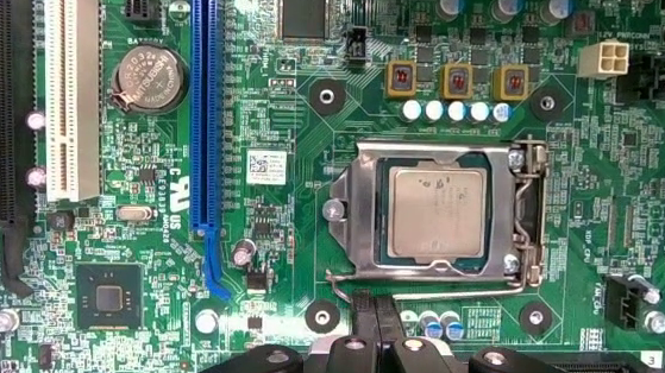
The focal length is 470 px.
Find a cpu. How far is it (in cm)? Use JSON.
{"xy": [435, 213], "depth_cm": 15.6}
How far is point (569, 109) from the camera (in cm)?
16.2
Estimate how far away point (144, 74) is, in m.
0.15
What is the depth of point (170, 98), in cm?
15.0
